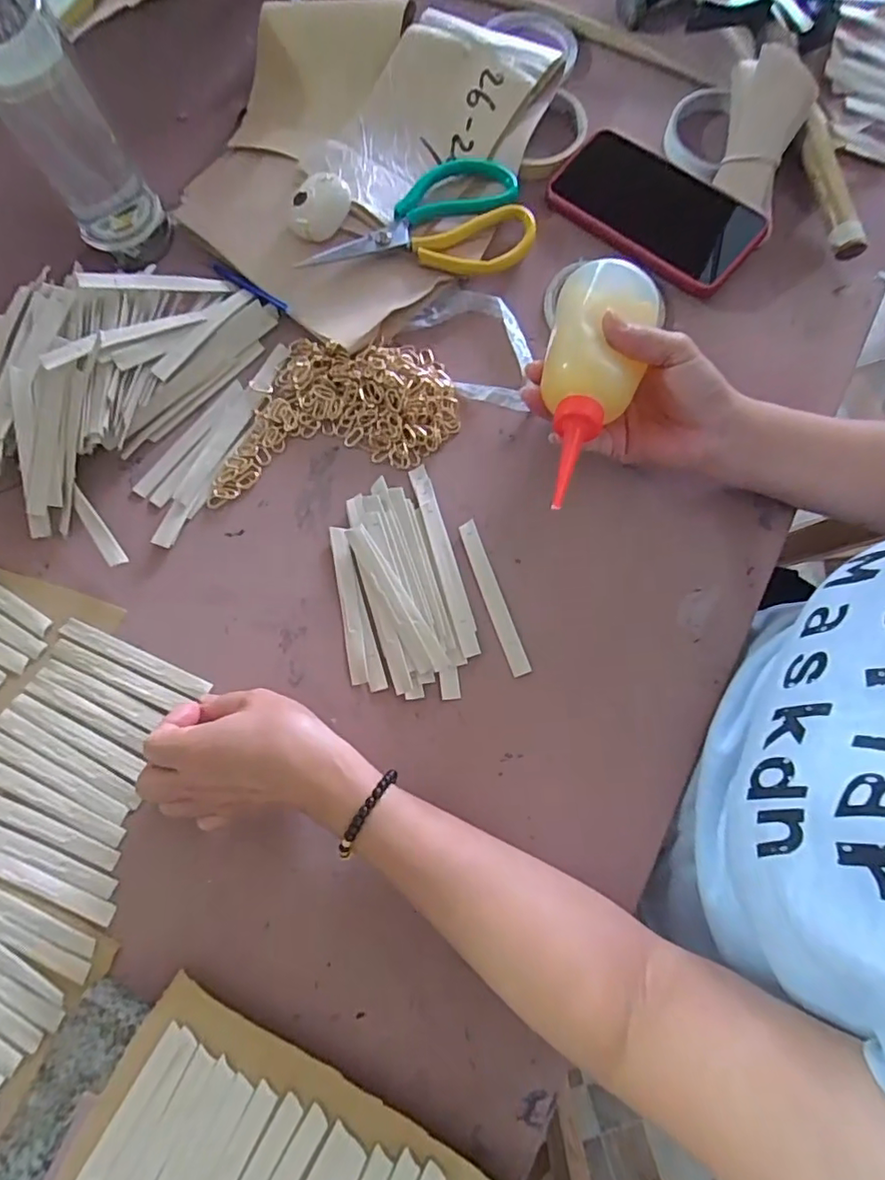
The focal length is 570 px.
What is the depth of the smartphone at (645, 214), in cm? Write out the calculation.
Edge pixels: (568, 163), (742, 264)
Actual span parallel to the image plane ≈ 16.1 cm
Span in the image = √((742 - 568)² + (264 - 163)²) = 201 px
Depth = focal length × actual span / span in the image = 570 × 16.1 / 201 = 45.7 cm
